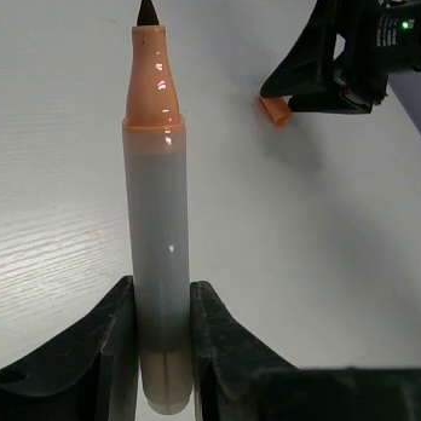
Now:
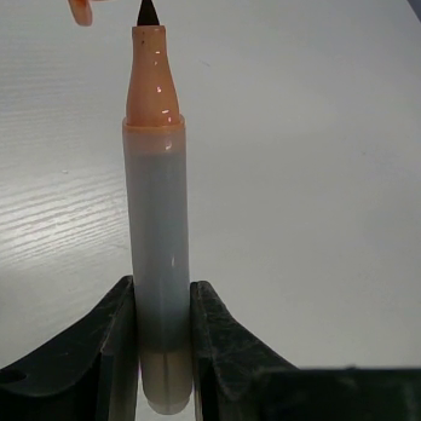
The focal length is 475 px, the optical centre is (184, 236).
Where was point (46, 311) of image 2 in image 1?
[34, 330]
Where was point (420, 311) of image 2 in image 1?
[383, 337]
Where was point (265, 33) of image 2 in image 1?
[237, 84]
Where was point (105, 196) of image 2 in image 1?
[90, 228]
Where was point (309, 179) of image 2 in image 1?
[277, 215]
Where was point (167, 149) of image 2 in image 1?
moved
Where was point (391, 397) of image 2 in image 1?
on the gripper
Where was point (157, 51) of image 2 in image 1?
moved
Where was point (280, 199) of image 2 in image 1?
[250, 232]
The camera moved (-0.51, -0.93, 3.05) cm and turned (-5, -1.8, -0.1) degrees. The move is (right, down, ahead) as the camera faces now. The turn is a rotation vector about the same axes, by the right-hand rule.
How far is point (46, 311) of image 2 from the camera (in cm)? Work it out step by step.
In image 1: (34, 330)
Lens distortion: small
Corrected for the turn = (34, 330) rotated by (5, 1.8, 0.1) degrees = (52, 287)
Parallax in y = 287 - 311 = -24 px
Pixels from centre = 287 - 236 = 51 px
Depth = (focal length * move down - pixels from centre * move ahead) / parallax = (475 * (-0.93) - 51 * 3.05) / (-24) = (-441.75 - 155.55) / (-24) = -597.3 / (-24) = 24.9 cm
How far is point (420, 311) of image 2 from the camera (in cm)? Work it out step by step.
In image 1: (383, 337)
Lens distortion: small
Corrected for the turn = (383, 337) rotated by (5, 1.8, 0.1) degrees = (398, 296)
Parallax in x = 398 - 420 = -22 px
Pixels from centre = 398 - 184 = 214 px
Depth = (focal length * move right - pixels from centre * move ahead) / parallax = (475 * (-0.51) - 214 * 3.05) / (-22) = (-242.25 - 652.7) / (-22) = -894.95 / (-22) = 40.7 cm
